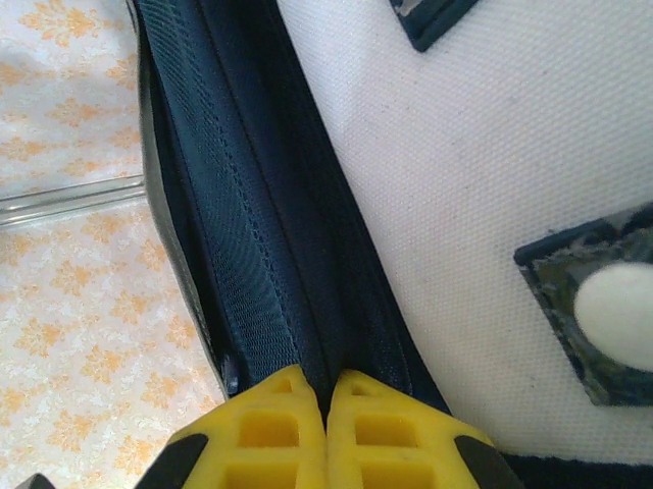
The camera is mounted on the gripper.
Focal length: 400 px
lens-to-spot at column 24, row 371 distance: 21.8 in
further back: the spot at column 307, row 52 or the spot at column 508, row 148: the spot at column 307, row 52
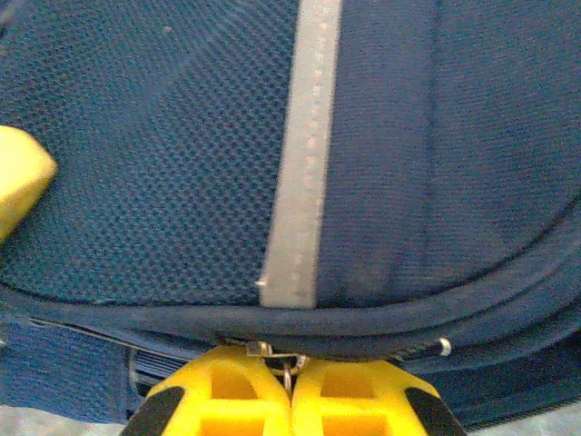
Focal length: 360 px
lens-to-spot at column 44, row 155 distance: 4.0 in
